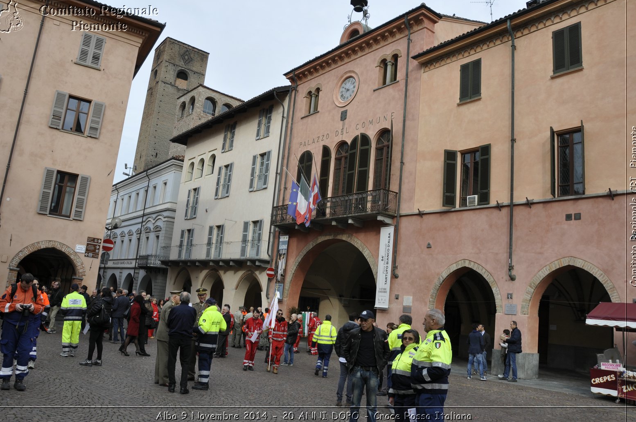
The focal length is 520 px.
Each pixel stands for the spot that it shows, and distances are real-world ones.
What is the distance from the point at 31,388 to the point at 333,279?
1947 cm

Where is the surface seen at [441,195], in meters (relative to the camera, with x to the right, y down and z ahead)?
(4.47, -0.55, 18.87)

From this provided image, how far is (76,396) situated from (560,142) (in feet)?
47.8

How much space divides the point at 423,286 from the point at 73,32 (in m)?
18.0

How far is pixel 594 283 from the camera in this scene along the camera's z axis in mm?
19176

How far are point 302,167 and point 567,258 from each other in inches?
538

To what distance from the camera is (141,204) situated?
42180mm

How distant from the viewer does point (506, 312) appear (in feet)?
53.1

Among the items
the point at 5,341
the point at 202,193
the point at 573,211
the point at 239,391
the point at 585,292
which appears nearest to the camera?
the point at 5,341

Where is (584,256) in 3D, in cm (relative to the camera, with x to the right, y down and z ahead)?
(745, 127, 1466)

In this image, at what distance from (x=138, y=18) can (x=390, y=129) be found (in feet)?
40.0

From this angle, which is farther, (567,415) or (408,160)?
(408,160)

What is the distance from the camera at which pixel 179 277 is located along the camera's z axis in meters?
35.2

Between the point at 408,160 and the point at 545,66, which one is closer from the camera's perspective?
the point at 545,66

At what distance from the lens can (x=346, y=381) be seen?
40.7 ft

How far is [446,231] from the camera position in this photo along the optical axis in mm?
18395

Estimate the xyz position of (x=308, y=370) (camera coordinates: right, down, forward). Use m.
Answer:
(-0.29, 4.73, 15.49)

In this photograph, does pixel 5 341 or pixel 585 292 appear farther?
pixel 585 292

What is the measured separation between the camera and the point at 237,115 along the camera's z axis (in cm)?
3210

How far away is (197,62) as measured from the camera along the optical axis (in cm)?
5769

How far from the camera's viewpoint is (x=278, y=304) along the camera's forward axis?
25.0 meters

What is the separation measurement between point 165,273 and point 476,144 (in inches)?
1014

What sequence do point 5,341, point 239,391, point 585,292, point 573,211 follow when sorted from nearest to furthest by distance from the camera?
point 5,341 → point 239,391 → point 573,211 → point 585,292
